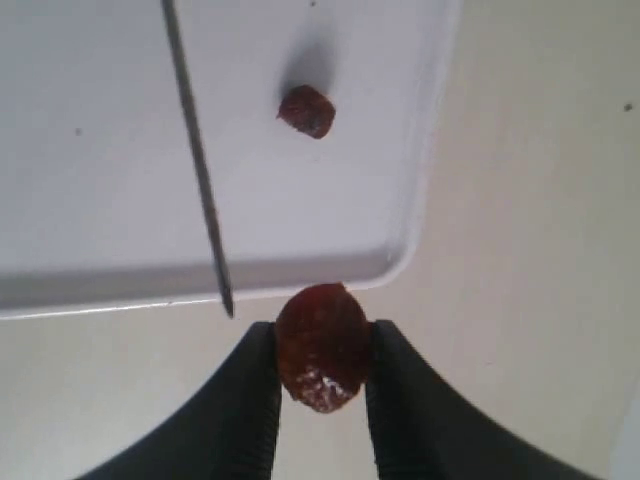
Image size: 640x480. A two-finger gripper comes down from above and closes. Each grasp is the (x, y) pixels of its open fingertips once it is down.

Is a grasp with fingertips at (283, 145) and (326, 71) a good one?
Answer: Yes

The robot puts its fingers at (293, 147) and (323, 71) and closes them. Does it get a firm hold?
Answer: Yes

